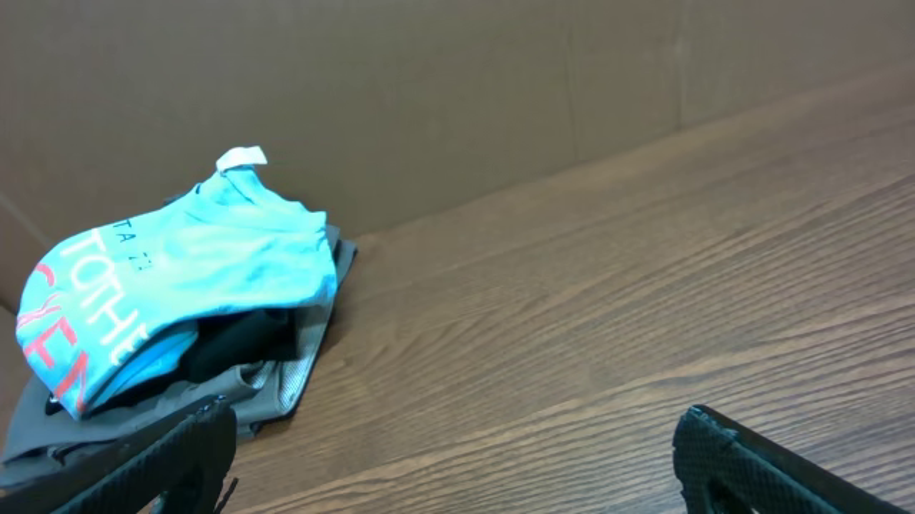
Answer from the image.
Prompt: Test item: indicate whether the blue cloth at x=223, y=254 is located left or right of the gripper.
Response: Should be left.

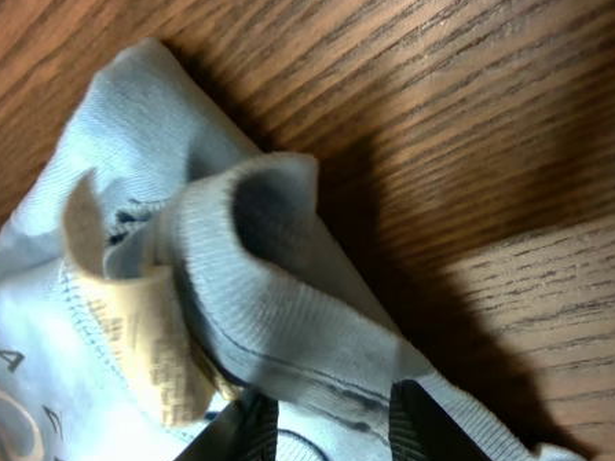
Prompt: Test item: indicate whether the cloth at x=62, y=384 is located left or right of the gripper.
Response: Should be left.

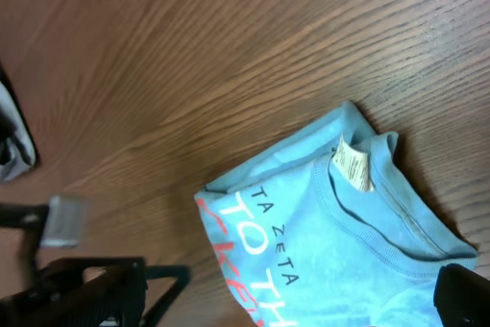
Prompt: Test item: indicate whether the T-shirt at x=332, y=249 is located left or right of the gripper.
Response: Should be right.

